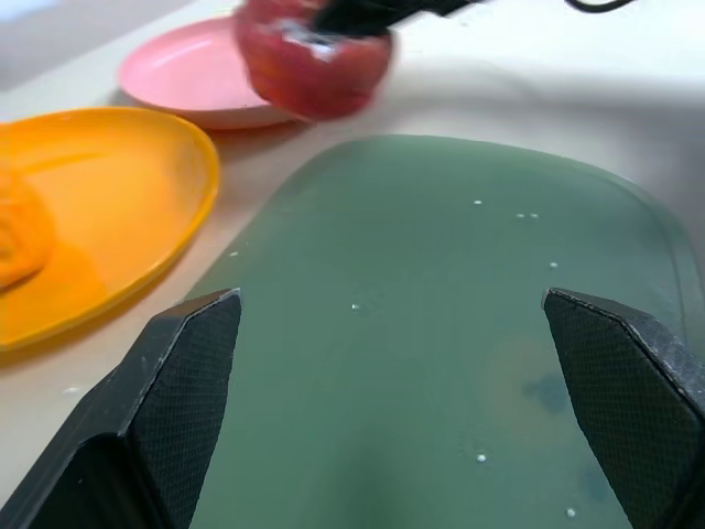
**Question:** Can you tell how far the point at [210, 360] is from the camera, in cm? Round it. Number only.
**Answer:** 8

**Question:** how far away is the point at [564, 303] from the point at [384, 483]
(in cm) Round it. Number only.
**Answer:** 8

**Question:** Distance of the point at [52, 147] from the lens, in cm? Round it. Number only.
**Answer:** 29

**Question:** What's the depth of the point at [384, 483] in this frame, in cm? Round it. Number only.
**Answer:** 14

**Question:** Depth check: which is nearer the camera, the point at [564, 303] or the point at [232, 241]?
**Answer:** point at [564, 303]

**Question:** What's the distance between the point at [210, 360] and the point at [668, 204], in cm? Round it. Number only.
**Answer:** 24

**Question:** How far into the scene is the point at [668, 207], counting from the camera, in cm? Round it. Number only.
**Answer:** 22

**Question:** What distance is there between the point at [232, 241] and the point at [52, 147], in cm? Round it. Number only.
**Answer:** 17

